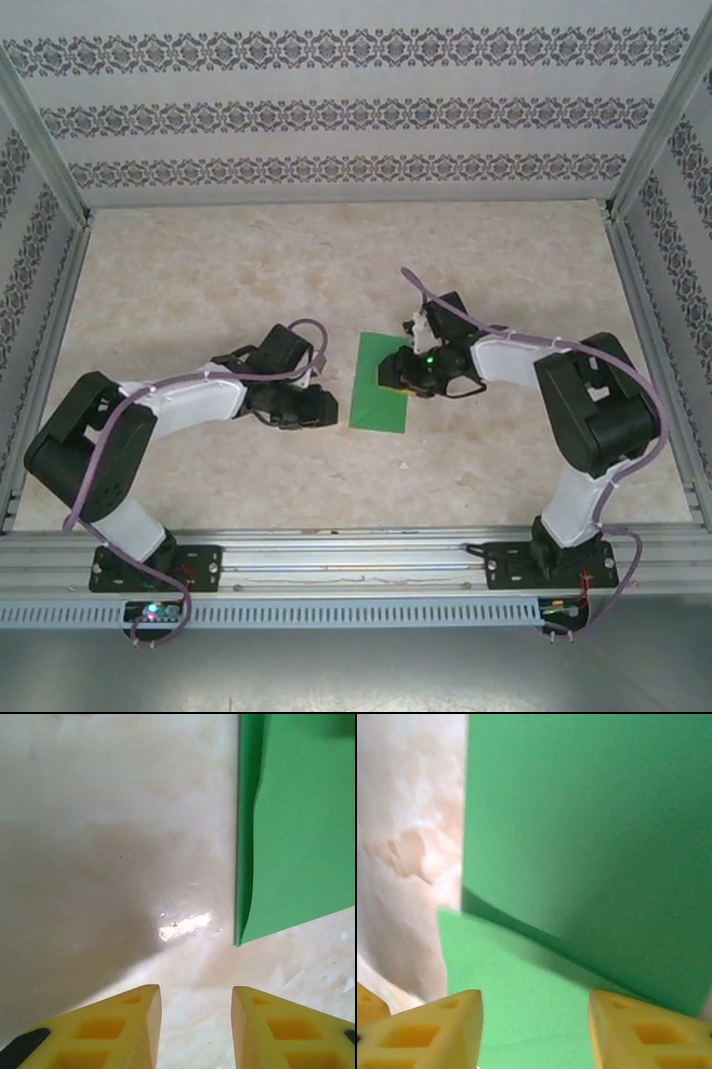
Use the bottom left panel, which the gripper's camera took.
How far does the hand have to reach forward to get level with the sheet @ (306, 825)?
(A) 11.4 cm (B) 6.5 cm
B
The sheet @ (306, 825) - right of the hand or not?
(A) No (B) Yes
B
